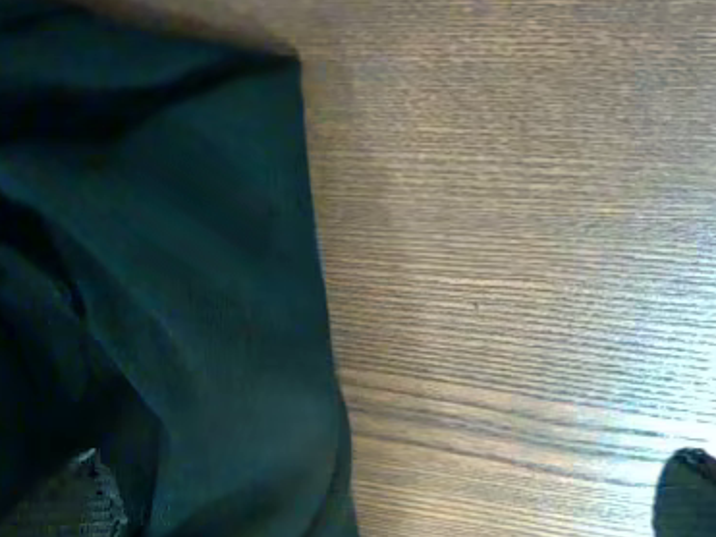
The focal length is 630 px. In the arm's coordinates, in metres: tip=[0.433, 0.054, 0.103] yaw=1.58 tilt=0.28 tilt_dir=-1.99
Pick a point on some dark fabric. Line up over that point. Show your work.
Dark fabric: pixel (47, 282)
Going straight down, the gripper lands at: (472, 260)
Gap right in the picture ~ -0.141 m
Gap up in the picture ~ -0.014 m
Picture right, in the arm's axes = (cos(yaw), sin(yaw)) = (cos(1.58), sin(1.58)) = (-0.009, 1.000)
Picture up, in the arm's axes = (-sin(yaw), cos(yaw)) = (-1.000, -0.009)
Move = gap right * picture right + gap up * picture up = -0.141 * (-0.009, 1.000) + (-0.014) * (-1.000, -0.009) = (0.015, -0.141) m
Target = tip + move = (0.433, 0.054) + (0.015, -0.141) = (0.448, -0.087) m
Length of the move = sqrt(0.015**2 + (-0.141)**2) = 0.142 m
Already lined up (within 0.02 m)? 0.142 >= 0.02, so no
